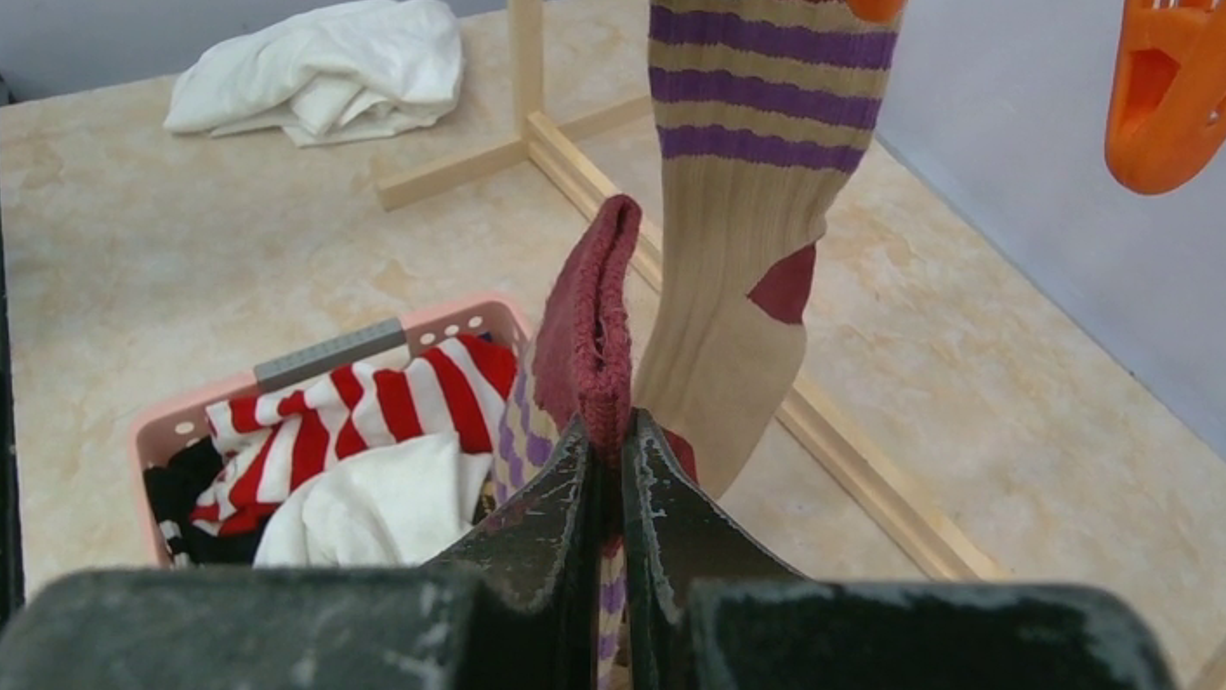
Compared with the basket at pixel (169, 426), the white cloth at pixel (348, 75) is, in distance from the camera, farther.
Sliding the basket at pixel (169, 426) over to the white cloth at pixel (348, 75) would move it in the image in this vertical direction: up.
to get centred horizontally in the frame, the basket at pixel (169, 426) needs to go right.
